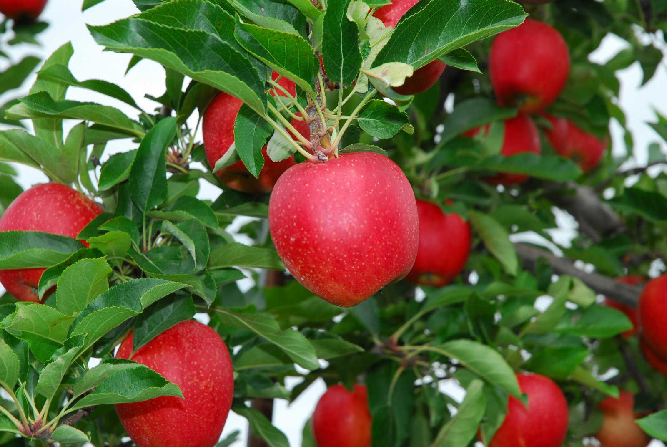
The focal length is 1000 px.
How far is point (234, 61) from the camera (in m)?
0.513
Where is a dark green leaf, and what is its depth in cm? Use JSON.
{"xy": [151, 166], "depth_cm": 62.7}
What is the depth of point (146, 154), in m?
0.627
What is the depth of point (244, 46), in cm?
50.4
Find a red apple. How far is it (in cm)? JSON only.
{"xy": [345, 226], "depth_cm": 51.7}
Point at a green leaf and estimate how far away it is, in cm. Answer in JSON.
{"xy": [187, 55], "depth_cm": 50.2}
